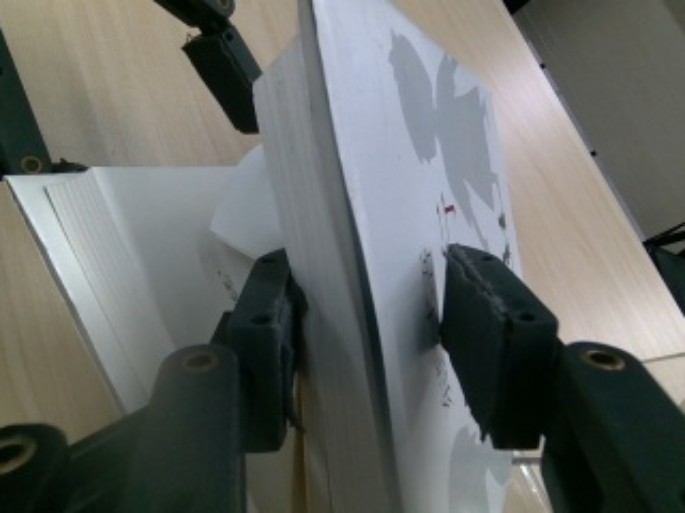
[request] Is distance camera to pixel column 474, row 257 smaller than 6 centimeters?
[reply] no
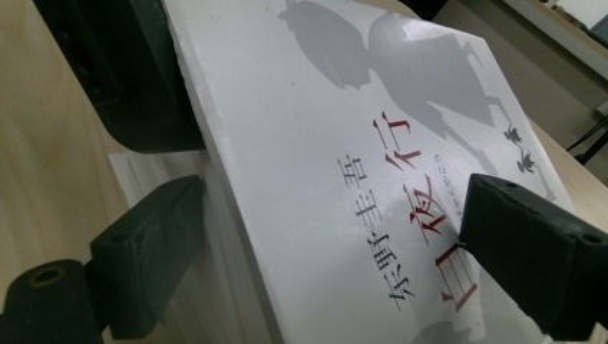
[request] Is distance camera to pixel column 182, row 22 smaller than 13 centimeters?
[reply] yes
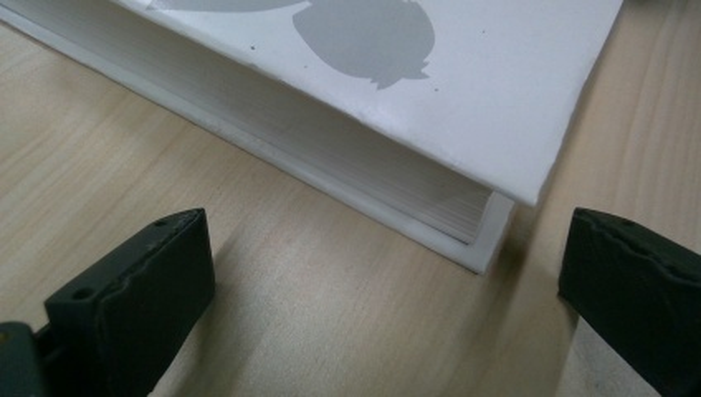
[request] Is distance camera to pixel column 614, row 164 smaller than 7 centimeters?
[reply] no
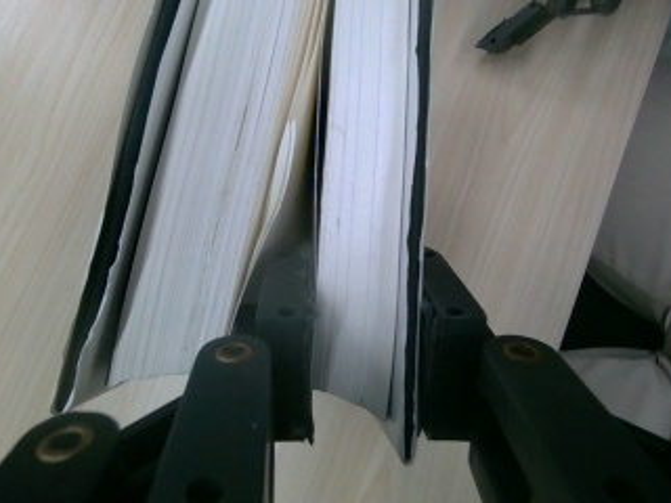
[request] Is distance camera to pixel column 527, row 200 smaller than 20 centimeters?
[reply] no
